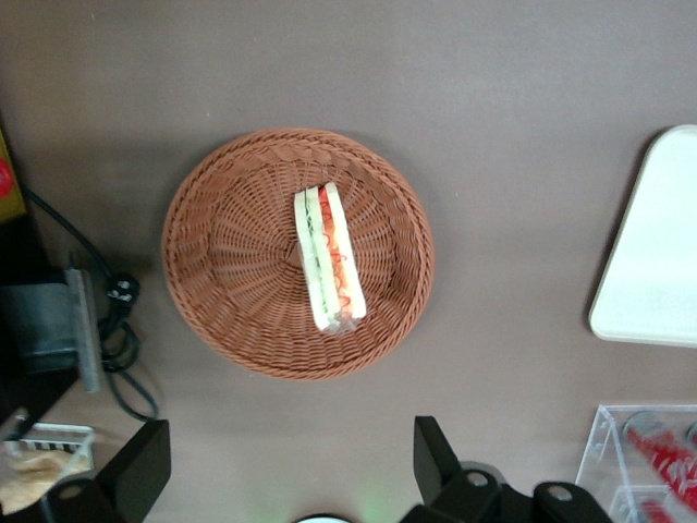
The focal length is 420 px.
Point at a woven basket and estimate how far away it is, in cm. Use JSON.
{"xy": [218, 262], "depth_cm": 49.5}
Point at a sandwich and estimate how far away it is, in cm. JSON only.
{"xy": [329, 260], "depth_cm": 41.0}
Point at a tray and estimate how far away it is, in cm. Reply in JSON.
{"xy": [653, 251], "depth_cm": 50.6}
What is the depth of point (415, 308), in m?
0.472
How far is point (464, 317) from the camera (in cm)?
54.1
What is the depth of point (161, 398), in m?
0.585
